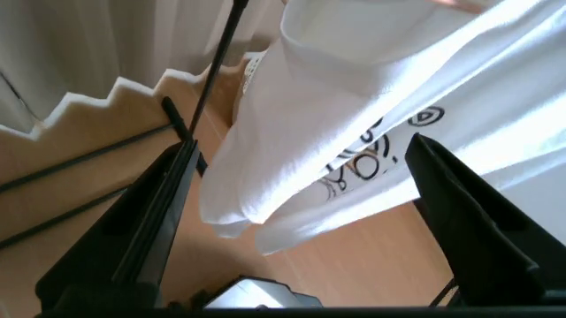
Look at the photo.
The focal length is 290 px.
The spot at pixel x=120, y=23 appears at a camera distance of 79.8 cm.
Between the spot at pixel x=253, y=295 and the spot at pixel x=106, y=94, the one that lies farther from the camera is the spot at pixel x=106, y=94.
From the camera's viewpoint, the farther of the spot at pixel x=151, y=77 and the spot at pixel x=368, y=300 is the spot at pixel x=368, y=300.
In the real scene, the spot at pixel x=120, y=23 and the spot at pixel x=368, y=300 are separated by 143.6 cm, point to point.
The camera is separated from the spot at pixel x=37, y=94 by 88.1 cm.
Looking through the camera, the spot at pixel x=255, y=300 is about 86.7 cm away.
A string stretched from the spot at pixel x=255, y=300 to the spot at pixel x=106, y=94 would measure 90.3 cm.
